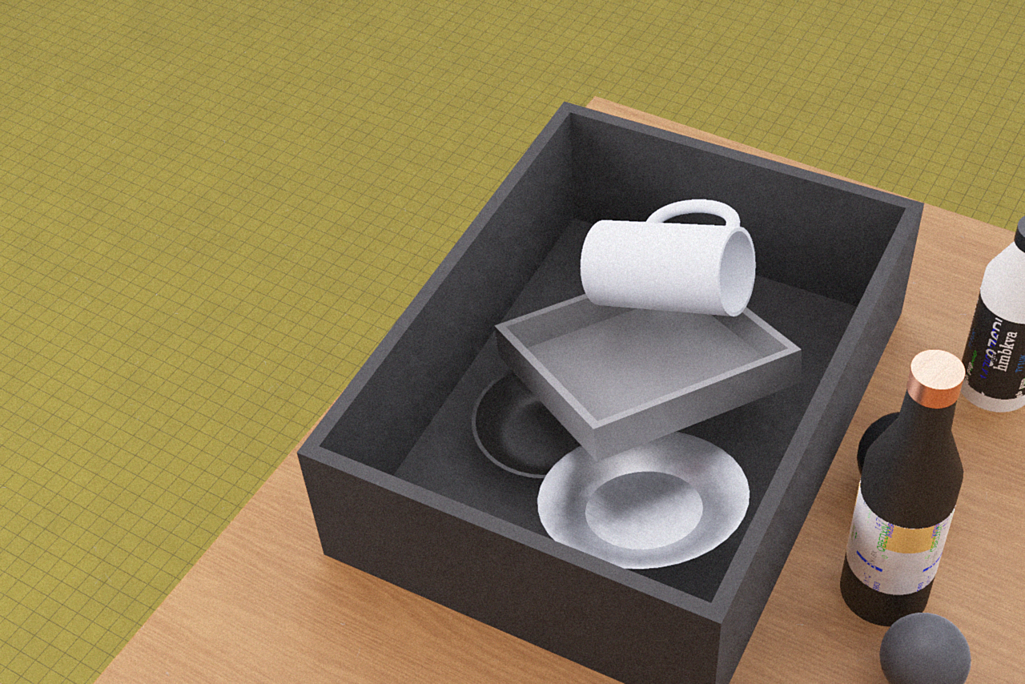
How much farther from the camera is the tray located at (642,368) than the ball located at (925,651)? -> 0.19 meters
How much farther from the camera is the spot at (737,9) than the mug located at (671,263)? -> 1.41 meters
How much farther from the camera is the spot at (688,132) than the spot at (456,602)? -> 0.34 meters
